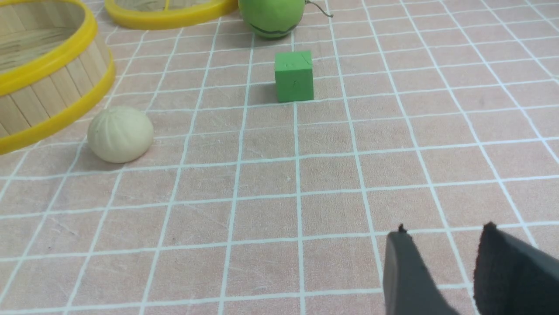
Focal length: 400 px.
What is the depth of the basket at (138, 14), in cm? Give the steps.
Physical size ≈ 15.9 cm
Edges: (109, 15), (224, 15)
Apparent size = 224 − 109 = 115 px
Distance = focal length × physical size / apparent size = 400 × 15.9 / 115 = 55.3 cm
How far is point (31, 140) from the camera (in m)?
0.368
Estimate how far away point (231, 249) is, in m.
0.266
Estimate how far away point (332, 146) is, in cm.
32.9
